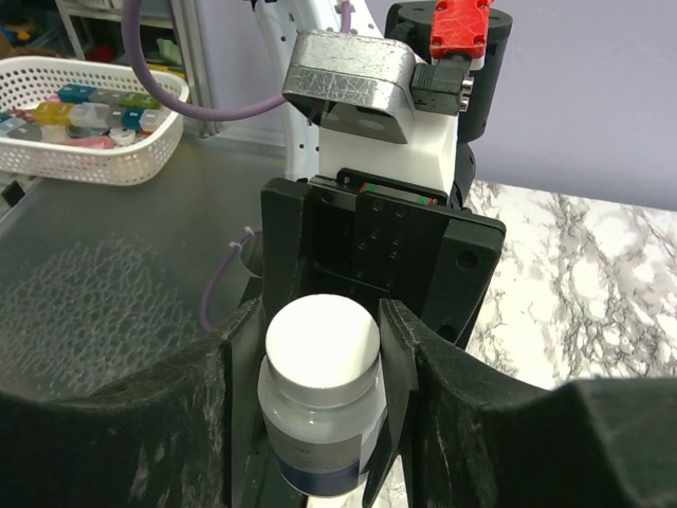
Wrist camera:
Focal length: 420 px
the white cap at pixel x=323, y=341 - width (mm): 36
